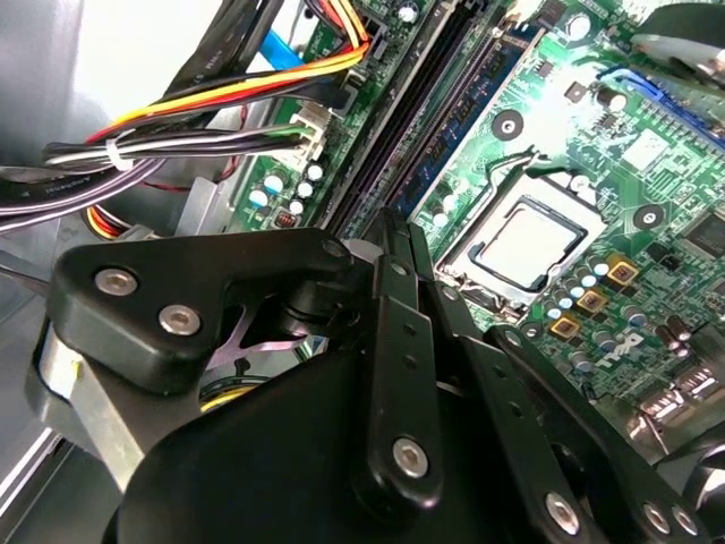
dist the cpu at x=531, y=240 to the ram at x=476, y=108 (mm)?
62
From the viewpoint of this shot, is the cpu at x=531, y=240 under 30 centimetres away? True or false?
true
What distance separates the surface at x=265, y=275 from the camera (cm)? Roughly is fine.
10
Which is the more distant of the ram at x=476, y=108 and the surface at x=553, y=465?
ram at x=476, y=108
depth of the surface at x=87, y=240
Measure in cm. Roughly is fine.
18
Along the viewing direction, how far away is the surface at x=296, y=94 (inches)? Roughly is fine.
5
